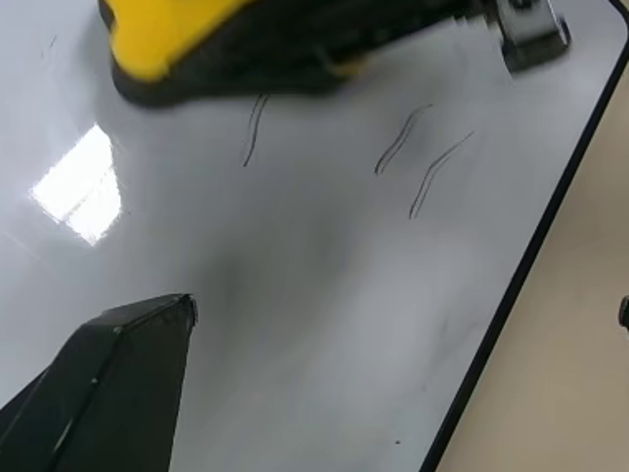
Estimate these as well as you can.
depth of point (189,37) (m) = 0.154
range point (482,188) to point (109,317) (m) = 0.147
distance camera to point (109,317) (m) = 0.086
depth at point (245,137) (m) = 0.181
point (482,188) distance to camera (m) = 0.206
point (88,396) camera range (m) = 0.068
